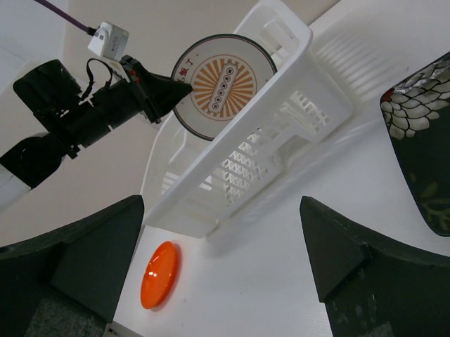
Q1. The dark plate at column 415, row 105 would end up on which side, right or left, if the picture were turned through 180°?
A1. left

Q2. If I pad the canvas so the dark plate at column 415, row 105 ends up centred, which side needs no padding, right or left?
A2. left

